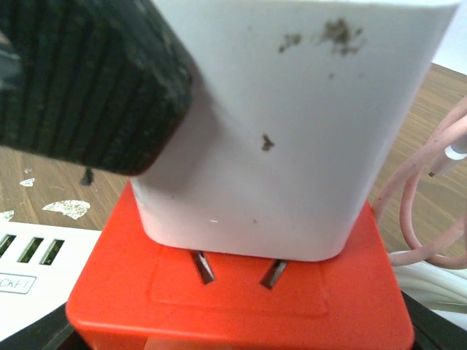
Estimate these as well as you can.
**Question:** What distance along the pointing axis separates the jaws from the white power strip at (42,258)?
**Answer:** 4.4 cm.

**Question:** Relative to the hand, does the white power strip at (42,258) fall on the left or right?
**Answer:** Left.

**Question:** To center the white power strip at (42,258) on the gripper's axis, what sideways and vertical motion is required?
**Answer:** 10.3 cm left; 3.4 cm down.

